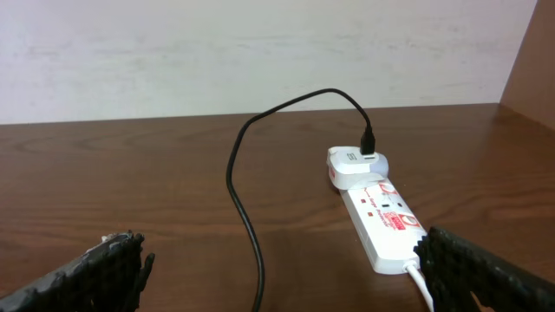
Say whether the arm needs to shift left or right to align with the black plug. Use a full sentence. With the gripper as reference, the black plug sits to the right.
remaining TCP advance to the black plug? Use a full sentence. Only counting the approach direction, the black plug is forward of the fingertip plane by 24.8 centimeters.
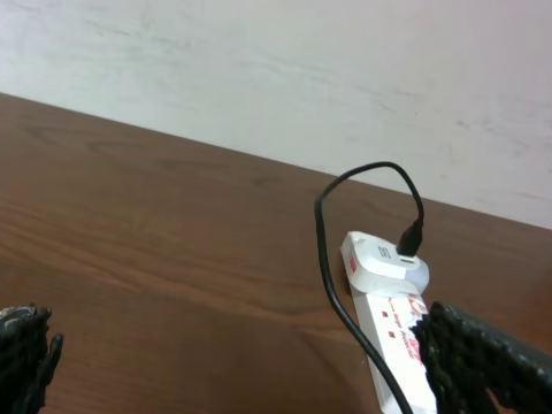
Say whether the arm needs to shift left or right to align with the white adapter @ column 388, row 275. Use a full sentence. With the gripper as reference, the white adapter @ column 388, row 275 sits to the right.
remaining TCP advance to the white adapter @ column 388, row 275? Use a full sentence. Only counting the approach direction, the white adapter @ column 388, row 275 is forward of the fingertip plane by 19.9 centimeters.
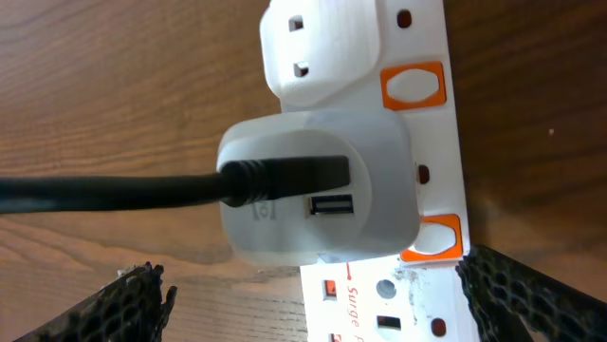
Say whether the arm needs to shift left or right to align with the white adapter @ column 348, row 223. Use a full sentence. With the gripper as reference, the white adapter @ column 348, row 223 sits to the right.
